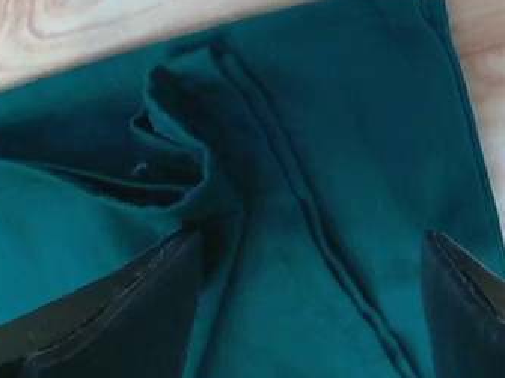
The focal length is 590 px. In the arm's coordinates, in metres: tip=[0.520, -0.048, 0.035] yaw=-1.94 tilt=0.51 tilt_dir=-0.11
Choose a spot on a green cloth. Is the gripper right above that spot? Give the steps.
Green cloth: at (303, 133)
Spot straight below the gripper: (316, 230)
Error right in the picture ≈ -0.003 m
Error up in the picture ≈ 0.028 m
Picture right, in the arm's axes = (cos(yaw), sin(yaw)) = (cos(-1.94), sin(-1.94)) = (-0.361, -0.933)
Picture up, in the arm's axes = (-sin(yaw), cos(yaw)) = (0.933, -0.361)
Move = error right * picture right + error up * picture up = -0.003 * (-0.361, -0.933) + 0.028 * (0.933, -0.361) = (0.027, -0.007) m
Target = tip + move = (0.520, -0.048) + (0.027, -0.007) = (0.547, -0.055) m
Length of the move = sqrt(0.027^2 + (-0.007)^2) = 0.028 m
Lined up (within 0.02 m)? 0.028 >= 0.02, so no
